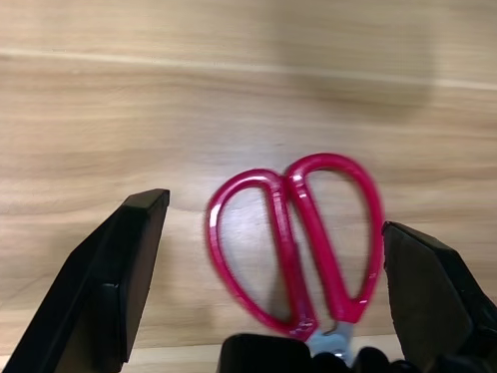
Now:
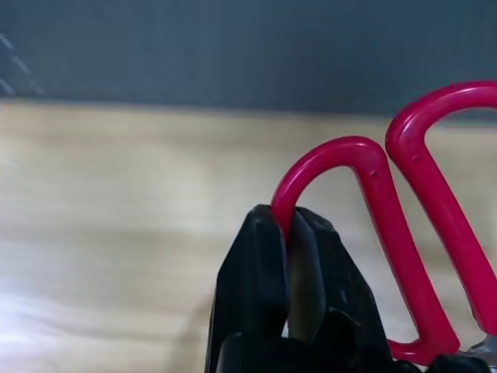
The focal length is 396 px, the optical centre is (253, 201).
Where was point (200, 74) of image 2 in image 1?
out of view
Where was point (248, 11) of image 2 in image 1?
out of view
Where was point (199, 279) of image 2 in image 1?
[12, 143]
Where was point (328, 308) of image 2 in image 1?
on the gripper
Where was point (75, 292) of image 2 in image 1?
out of view
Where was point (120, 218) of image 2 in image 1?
out of view
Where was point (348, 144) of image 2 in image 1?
moved
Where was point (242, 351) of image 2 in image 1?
on the gripper
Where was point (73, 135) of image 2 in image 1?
out of view
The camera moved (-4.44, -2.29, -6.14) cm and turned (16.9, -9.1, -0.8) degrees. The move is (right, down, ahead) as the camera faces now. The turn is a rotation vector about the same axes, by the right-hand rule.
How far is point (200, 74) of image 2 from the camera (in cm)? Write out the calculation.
In image 1: out of view, so can't triangulate
Estimated depth ≈ 28.6 cm
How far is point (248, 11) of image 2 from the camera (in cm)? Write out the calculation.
In image 1: out of view, so can't triangulate
Estimated depth ≈ 23.6 cm
